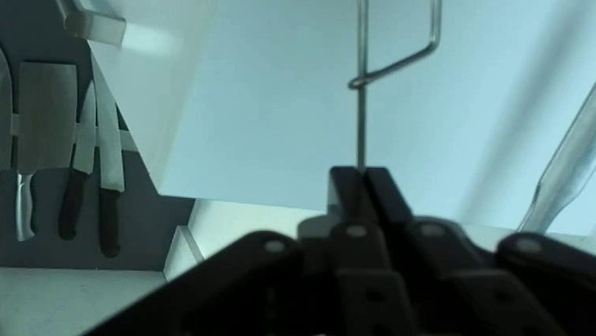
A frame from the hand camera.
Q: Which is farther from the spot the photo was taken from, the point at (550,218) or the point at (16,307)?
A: The point at (16,307).
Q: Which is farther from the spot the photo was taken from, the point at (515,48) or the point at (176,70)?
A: The point at (515,48).
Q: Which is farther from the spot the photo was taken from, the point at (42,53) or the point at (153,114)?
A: The point at (42,53).
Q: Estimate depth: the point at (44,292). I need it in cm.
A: Approximately 88.8 cm.
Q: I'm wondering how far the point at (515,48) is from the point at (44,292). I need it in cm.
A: Approximately 81.0 cm.
